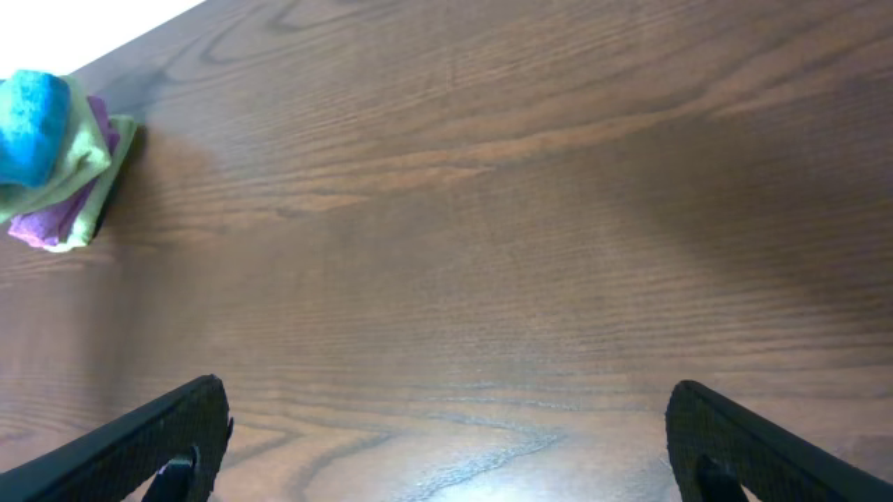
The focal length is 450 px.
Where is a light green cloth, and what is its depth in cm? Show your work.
Position in the image: (126, 126)
Edge pixels: (64, 252), (130, 118)
Apparent size = sqrt((130 - 64)^2 + (252 - 118)^2) = 149 px
Physical size ≈ 18.1 cm
Depth = focal length * physical size / apparent size = 450 * 18.1 / 149 = 54.7 cm
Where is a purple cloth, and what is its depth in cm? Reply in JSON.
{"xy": [42, 227], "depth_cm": 50.8}
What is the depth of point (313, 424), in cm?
33.3
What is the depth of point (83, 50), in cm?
68.1
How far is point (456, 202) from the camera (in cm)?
33.4
